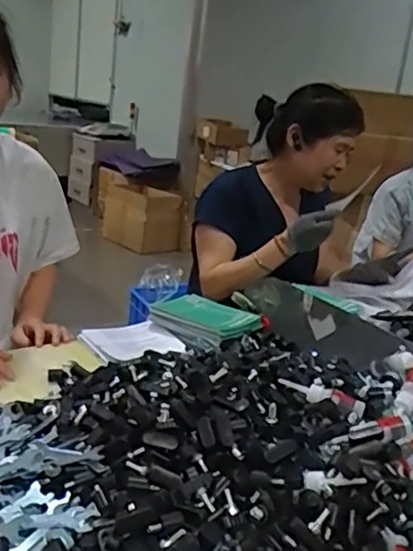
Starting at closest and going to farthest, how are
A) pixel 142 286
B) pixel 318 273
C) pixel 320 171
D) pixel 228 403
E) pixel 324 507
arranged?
pixel 324 507
pixel 228 403
pixel 320 171
pixel 318 273
pixel 142 286

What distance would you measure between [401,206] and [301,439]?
1394mm

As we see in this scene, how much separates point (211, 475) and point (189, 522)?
0.186 ft

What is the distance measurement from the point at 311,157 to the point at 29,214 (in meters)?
0.647

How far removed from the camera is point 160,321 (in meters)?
1.162

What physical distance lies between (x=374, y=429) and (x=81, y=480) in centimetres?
34.3

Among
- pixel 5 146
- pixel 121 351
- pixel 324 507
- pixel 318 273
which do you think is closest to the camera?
pixel 324 507

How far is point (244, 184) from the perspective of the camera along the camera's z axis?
4.742ft

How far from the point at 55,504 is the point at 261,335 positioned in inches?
22.88

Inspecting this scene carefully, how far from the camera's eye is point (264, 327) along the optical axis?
3.761 ft

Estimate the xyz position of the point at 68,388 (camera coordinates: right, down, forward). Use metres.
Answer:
(-0.190, 0.154, 0.823)

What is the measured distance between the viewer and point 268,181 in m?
1.441

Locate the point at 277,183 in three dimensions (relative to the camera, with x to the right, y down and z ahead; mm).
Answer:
(168, -218, 1432)

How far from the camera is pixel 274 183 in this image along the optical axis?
143.4cm

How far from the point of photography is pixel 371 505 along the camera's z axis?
61.3cm

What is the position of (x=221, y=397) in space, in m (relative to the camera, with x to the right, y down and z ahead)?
(0.020, 0.155, 0.769)

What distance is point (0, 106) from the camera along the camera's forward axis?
40.35 inches

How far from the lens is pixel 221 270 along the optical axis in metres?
1.365

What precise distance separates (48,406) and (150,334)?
13.31 inches

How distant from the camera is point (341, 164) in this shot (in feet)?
4.561

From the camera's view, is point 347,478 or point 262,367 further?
point 262,367

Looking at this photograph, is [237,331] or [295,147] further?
[295,147]
